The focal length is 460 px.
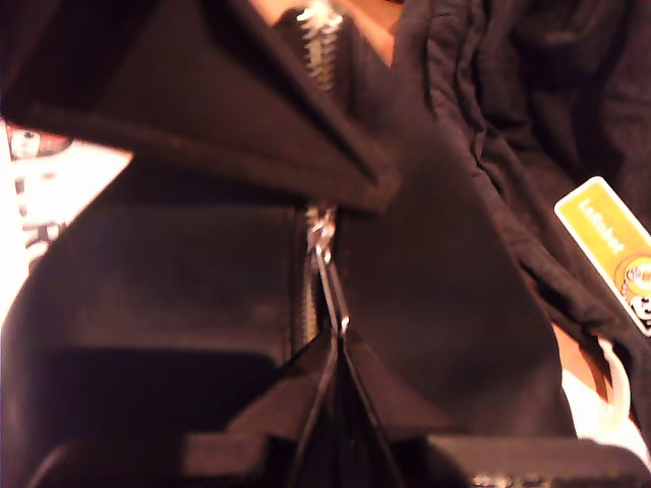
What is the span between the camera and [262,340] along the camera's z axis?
11.9 cm

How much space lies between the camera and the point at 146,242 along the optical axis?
0.115 metres

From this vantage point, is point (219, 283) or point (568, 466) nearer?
point (568, 466)

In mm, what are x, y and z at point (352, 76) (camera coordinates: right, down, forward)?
(5, -40, 108)

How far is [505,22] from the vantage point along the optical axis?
0.296m

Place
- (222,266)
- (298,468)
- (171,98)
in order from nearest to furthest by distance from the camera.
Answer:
(298,468) < (171,98) < (222,266)

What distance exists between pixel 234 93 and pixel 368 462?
80 millimetres

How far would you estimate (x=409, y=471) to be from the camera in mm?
63

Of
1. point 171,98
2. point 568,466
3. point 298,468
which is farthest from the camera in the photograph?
point 171,98

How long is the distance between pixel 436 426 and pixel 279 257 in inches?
2.16

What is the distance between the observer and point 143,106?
93 mm

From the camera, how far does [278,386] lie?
96mm

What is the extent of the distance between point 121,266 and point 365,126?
0.070 meters

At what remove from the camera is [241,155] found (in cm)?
10.2

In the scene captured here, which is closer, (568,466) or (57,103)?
(568,466)

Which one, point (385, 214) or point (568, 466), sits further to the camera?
point (385, 214)

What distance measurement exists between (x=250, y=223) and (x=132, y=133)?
0.034 meters

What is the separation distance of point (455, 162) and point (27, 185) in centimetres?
22.7

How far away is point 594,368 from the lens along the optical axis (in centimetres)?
26.5

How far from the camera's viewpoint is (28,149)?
256 millimetres

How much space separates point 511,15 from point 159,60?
0.274 metres

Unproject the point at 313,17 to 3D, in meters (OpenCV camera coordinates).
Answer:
(-0.004, -0.051, 0.103)

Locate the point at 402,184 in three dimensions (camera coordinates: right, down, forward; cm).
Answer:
(1.9, -1.7, 12.4)
